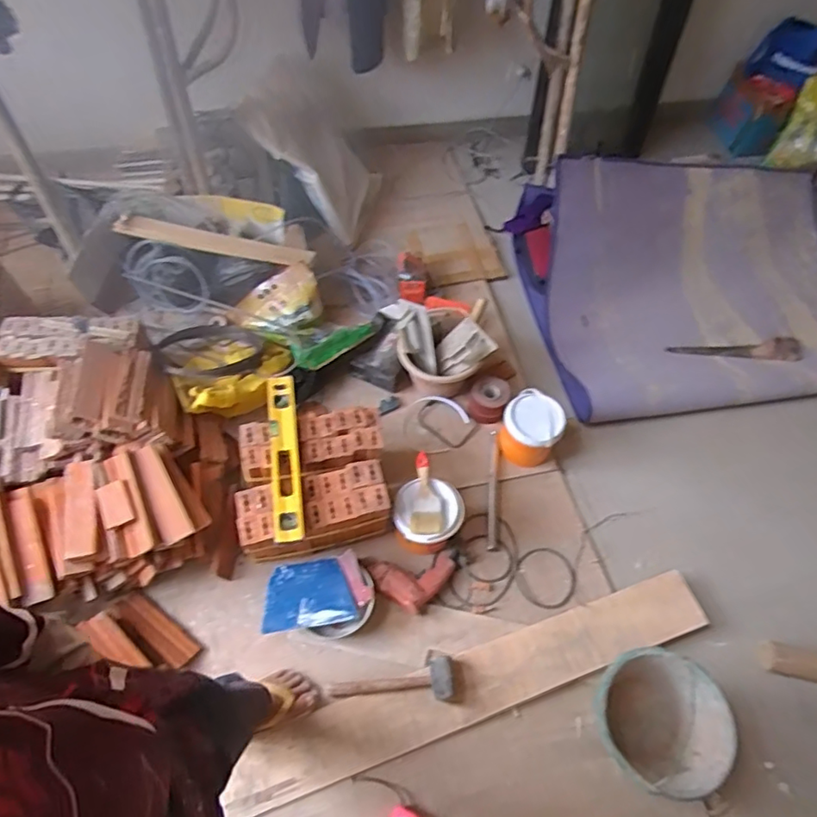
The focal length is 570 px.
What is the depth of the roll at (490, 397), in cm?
167.1
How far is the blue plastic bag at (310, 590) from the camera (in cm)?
134.3
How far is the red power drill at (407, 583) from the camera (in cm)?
141.1
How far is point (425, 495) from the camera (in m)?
1.385
